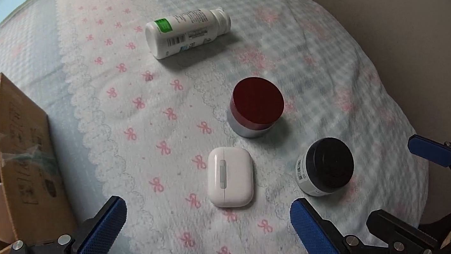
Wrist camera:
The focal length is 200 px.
Query: Find the true width of the small white case. Use cm. Roughly is fine. Return JSON.
Result: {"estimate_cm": 4}
Query: How far away from the viewer does the white bottle sit, in cm? Roughly is fine. Return JSON.
Result: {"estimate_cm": 19}
